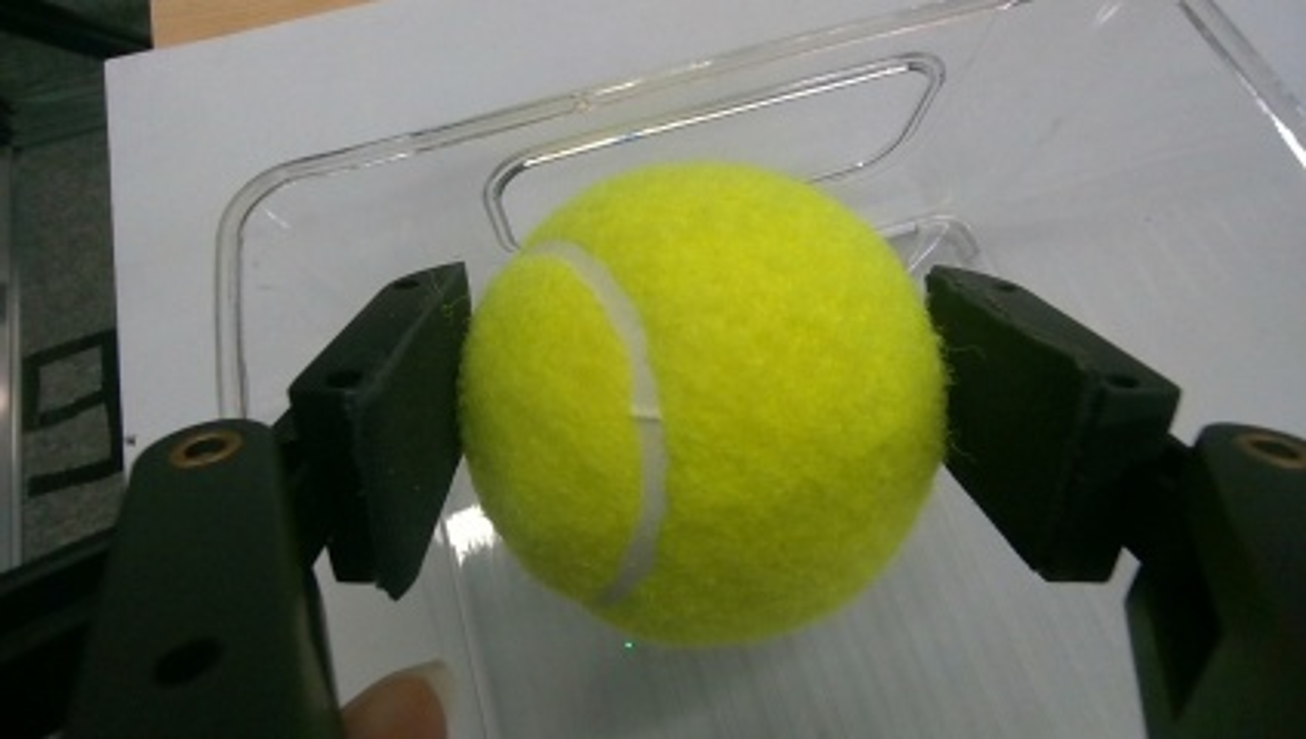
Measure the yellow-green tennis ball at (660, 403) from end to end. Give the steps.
Real span ~ 6.8 cm
Edge pixels: (463, 403), (944, 403)
Span in pixels = 944 - 463 = 481 px
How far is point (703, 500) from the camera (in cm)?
8.1
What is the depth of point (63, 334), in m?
1.006
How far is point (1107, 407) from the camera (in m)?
0.073
